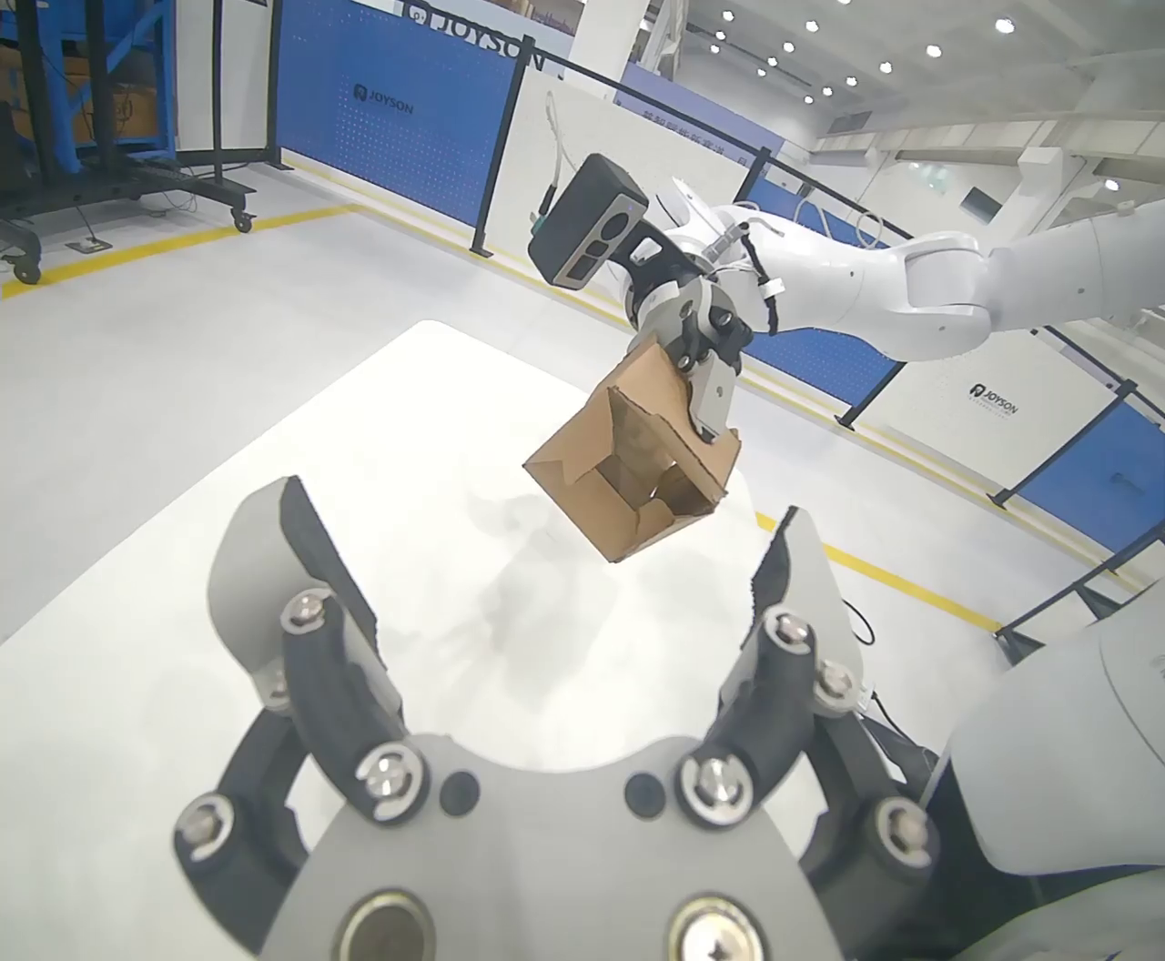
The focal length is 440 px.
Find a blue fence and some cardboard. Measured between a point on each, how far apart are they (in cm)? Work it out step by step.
Blue fence: at (382, 98), depth ≈ 251.8 cm
Cardboard: at (641, 471), depth ≈ 24.5 cm
Offset across the image ≈ 262.1 cm
Depth offset = 251.8 − 24.5 = 227.3 cm
Distance = √(offset across the image² + depth offset²) = √(262.1² + 227.3²) = 346.9 cm
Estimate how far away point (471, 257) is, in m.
2.847
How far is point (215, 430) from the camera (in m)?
1.143
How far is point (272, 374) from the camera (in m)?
1.379
